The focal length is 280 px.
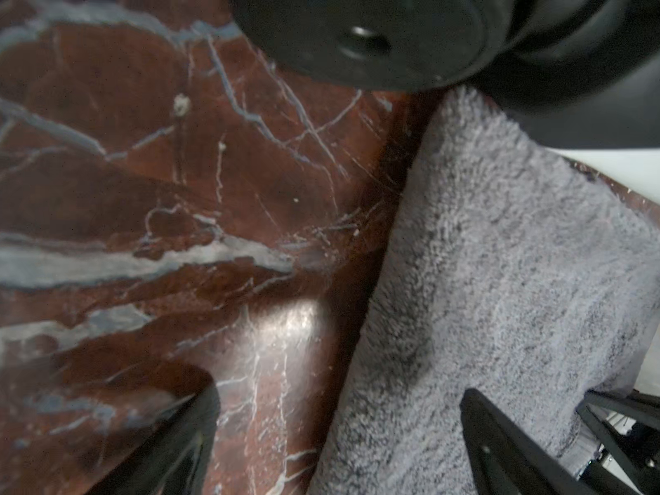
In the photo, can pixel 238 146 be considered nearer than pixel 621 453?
Yes

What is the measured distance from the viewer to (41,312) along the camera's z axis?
0.071 meters

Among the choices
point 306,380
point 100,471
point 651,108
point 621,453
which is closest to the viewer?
point 651,108

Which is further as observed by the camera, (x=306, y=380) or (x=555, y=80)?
(x=306, y=380)

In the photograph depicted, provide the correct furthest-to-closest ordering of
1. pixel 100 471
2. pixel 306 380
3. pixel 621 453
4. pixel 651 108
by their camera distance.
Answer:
pixel 621 453 → pixel 306 380 → pixel 100 471 → pixel 651 108

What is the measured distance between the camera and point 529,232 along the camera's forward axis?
0.353 ft

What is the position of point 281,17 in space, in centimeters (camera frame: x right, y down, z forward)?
(-1.1, -4.7, 6.2)

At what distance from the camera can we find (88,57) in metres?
0.063

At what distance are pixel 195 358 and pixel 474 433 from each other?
91 mm

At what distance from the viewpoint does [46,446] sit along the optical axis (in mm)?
79

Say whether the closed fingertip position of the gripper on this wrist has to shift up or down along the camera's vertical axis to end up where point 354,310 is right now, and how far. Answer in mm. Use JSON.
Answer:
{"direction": "up", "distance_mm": 25}

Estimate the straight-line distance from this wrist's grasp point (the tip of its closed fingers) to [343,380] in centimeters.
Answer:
3.6

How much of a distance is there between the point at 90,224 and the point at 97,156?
1.6 centimetres

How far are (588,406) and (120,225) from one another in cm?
35.5

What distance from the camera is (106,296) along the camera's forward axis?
0.252ft

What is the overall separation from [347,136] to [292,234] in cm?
3.8

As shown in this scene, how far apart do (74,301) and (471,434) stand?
0.118m

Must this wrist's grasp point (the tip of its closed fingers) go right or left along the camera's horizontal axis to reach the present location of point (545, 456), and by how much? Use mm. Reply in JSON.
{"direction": "right", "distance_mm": 47}

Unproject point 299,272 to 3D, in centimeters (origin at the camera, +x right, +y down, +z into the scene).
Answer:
(-1.1, 0.9, 10.3)

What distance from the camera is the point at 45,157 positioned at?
64 millimetres

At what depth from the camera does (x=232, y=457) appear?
0.363 feet

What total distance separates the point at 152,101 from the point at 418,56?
0.217 feet

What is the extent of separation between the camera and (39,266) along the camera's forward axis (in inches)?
2.71

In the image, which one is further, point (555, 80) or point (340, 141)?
point (340, 141)

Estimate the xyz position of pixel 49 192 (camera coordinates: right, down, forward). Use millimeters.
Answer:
(-65, -12, 66)

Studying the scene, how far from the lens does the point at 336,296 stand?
4.50 inches

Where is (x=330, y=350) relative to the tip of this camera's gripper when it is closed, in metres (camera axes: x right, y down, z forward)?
(-0.002, -0.009, 0.026)
